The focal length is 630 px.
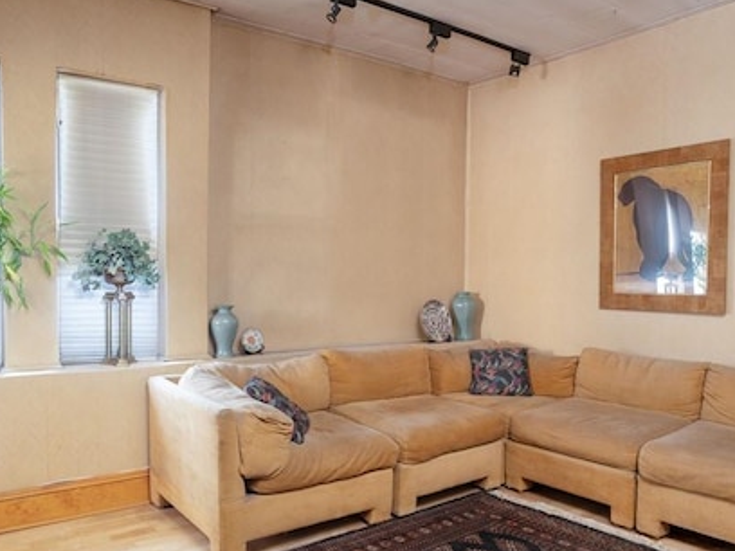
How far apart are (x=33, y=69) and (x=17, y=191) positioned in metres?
0.67

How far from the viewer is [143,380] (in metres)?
3.64

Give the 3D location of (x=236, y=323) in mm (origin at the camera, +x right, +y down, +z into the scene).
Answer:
(-861, 318, 4108)

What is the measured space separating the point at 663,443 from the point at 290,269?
8.74 feet

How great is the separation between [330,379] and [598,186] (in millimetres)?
2401

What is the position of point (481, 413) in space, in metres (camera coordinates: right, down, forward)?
(0.72, 0.88, 3.93)

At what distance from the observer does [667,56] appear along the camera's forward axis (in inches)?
167

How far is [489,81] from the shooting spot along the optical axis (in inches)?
216

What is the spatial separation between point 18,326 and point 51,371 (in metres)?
0.30

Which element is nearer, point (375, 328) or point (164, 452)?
point (164, 452)

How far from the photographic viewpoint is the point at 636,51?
174 inches

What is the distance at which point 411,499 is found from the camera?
350cm

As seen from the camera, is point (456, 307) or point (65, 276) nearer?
point (65, 276)

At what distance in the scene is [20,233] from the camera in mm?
3388

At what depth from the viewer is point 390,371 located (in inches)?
172

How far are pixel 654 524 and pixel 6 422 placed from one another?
343cm

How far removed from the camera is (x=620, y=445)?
3.39 meters

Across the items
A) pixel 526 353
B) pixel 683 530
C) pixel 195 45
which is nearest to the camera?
pixel 683 530

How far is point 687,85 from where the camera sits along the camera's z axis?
4.14 metres

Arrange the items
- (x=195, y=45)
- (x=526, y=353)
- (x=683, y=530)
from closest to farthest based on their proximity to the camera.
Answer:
(x=683, y=530)
(x=195, y=45)
(x=526, y=353)

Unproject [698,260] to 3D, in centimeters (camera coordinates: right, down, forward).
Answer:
(212, -9, 402)

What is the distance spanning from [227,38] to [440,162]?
208cm

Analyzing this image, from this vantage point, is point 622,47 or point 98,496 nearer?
point 98,496
